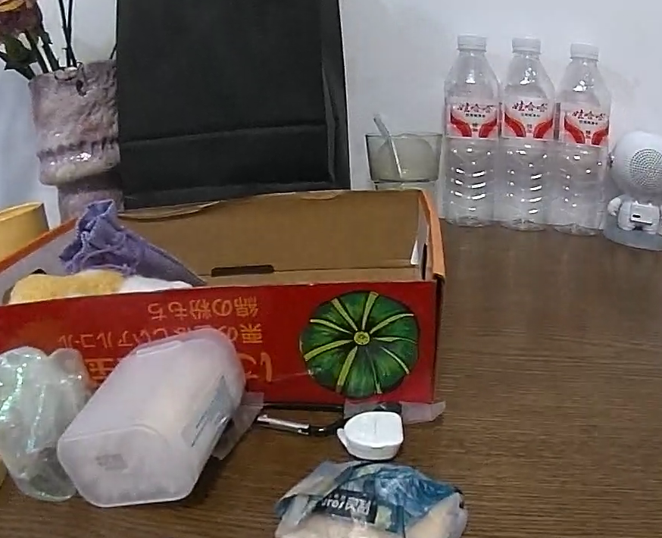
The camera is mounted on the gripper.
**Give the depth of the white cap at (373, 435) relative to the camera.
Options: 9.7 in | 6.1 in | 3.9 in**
9.7 in

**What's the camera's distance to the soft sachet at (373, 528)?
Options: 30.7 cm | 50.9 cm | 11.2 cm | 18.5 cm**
18.5 cm

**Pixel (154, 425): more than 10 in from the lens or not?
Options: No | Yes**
No

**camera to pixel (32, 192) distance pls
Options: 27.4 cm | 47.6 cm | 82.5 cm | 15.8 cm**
82.5 cm

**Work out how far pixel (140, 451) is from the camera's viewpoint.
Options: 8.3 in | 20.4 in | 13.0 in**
8.3 in

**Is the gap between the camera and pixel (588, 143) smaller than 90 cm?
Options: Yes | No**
Yes

